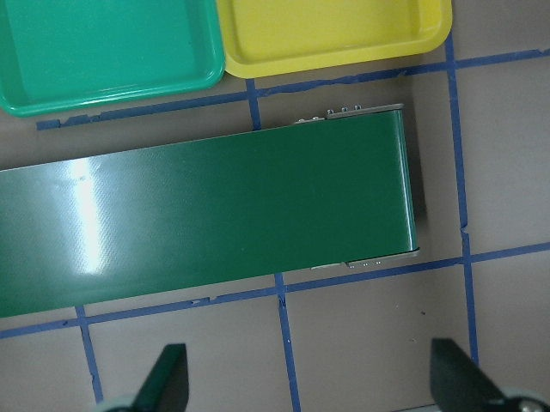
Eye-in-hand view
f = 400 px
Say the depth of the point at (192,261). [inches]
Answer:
16.2 inches
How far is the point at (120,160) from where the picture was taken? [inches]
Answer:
15.6 inches
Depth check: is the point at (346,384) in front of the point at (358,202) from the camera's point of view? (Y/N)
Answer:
N
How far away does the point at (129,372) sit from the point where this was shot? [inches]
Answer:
19.7 inches
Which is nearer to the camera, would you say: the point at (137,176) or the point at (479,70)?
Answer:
The point at (137,176)
